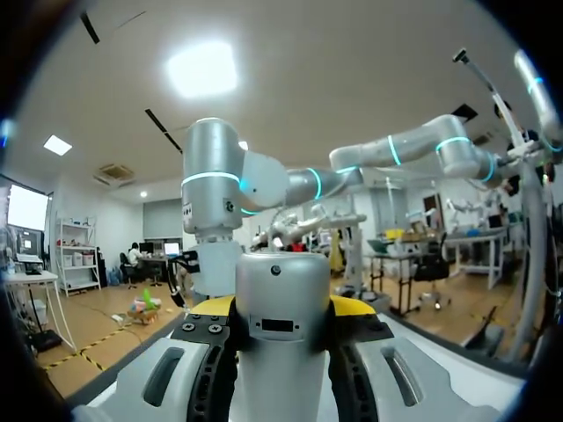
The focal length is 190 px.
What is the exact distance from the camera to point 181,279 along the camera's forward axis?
3.06 metres

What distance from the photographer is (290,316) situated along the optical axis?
0.07 meters

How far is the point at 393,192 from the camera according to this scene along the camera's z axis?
4273 mm

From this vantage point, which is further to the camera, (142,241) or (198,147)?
(142,241)

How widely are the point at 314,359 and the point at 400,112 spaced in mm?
3054

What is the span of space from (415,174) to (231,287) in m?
5.49

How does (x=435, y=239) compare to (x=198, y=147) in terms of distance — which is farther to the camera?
(x=435, y=239)

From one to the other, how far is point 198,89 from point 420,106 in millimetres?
2889

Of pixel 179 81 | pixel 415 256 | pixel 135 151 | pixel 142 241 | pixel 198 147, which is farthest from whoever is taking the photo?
pixel 142 241

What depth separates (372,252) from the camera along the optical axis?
2252 mm

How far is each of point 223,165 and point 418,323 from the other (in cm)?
216.4

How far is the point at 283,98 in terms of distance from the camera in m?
1.92

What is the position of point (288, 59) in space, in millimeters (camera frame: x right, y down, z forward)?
(30, -1532, 1320)

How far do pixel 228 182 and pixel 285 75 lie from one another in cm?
192.2

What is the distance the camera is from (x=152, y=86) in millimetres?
1216

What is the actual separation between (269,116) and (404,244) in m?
3.91

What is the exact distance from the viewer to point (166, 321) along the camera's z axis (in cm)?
180.1

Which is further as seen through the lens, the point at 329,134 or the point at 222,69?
the point at 329,134

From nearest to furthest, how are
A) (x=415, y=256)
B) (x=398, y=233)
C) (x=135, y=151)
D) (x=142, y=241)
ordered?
(x=415, y=256)
(x=135, y=151)
(x=398, y=233)
(x=142, y=241)

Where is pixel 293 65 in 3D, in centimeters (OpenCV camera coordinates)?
(7.5, -152.3, 140.5)

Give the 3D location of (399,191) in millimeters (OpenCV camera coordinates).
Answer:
(3048, -708, 4298)

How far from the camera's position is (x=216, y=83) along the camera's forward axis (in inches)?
56.04

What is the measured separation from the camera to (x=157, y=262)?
401.4cm
